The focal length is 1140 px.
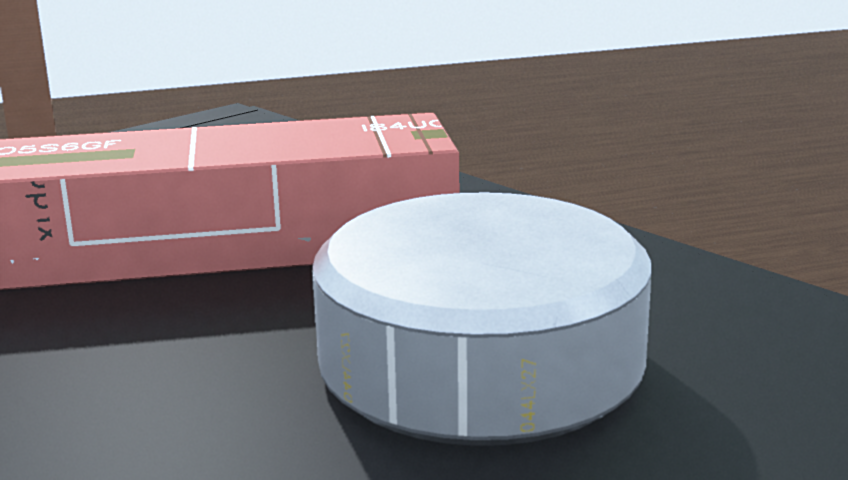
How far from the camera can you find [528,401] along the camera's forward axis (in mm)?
258

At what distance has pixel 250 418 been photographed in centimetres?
27.9

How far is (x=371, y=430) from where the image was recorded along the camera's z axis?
27.3 cm

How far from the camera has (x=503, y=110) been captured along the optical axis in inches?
186.42

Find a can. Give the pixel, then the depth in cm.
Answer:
[482,317], 25.2 cm

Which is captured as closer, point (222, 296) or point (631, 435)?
point (631, 435)

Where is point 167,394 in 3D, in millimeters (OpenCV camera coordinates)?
(-65, 39, 291)

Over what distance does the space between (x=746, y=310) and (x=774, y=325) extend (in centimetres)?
1.1

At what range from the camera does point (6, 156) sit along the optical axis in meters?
0.362

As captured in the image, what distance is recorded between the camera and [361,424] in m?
0.275

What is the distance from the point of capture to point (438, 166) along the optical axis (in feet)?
1.182

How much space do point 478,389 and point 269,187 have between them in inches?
4.95

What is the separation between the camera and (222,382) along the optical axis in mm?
296

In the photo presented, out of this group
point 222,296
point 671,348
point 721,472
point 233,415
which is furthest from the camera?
point 222,296

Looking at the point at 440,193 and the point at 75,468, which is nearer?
the point at 75,468

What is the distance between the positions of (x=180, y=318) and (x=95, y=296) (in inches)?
1.32

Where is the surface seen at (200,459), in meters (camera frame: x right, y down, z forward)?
(-0.051, 0.050, 0.262)

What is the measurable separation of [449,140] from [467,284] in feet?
0.369
